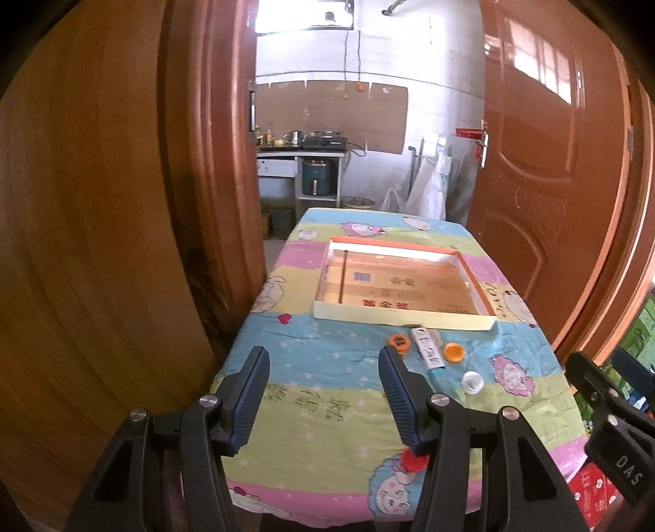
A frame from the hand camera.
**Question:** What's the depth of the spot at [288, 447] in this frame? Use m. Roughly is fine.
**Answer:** Maybe 0.22 m.

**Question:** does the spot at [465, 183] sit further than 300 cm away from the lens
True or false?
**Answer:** False

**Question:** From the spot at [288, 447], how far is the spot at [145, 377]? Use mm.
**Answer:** Roughly 156 mm in a straight line.

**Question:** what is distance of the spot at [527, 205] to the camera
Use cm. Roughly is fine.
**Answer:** I'd say 65 cm.

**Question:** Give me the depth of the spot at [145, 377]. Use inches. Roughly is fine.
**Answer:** It's about 7 in away.

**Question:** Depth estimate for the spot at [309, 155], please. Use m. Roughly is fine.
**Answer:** I'd estimate 1.59 m.

